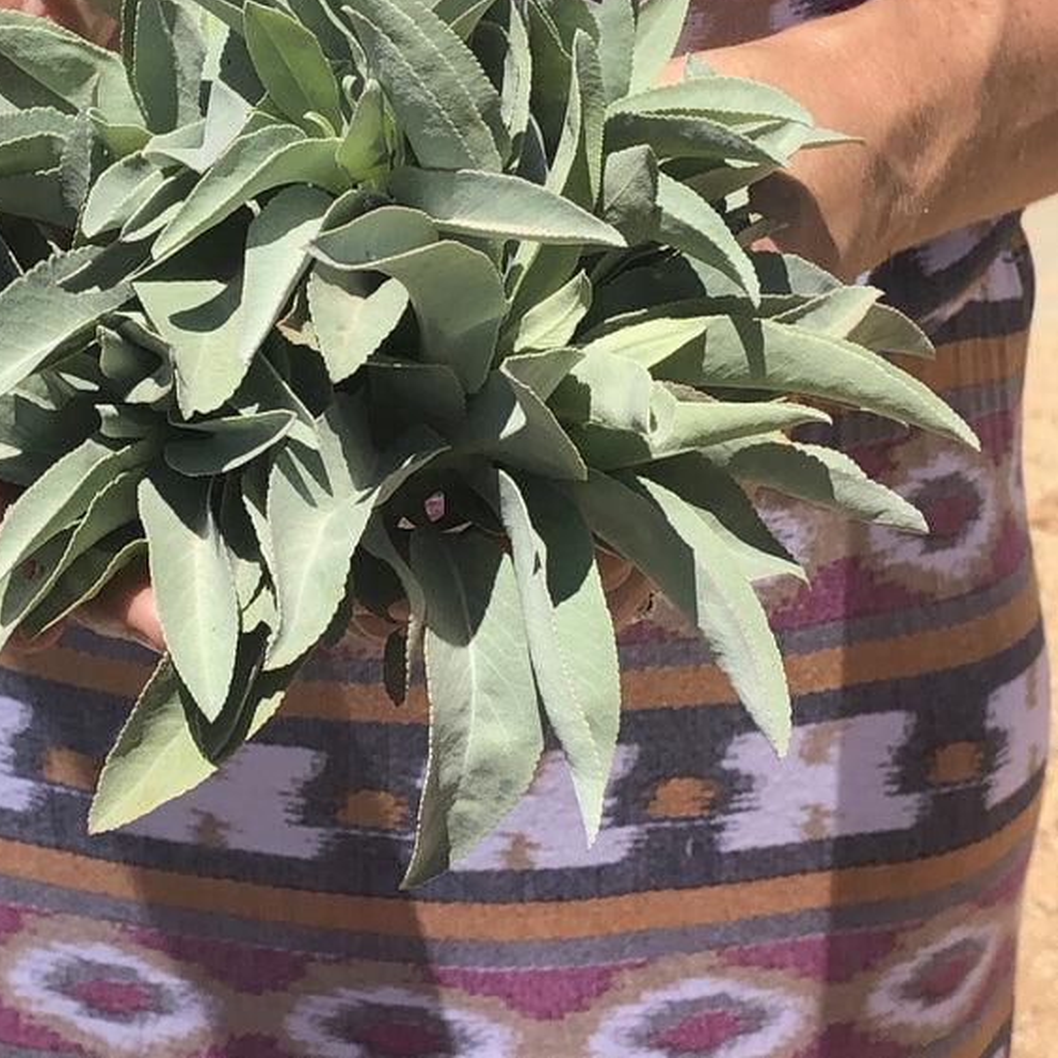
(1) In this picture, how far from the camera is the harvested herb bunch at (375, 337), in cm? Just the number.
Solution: 56.0
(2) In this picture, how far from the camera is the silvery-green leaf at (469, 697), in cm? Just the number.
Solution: 57.4
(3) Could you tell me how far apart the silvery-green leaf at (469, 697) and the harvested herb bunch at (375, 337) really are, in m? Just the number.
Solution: 0.087
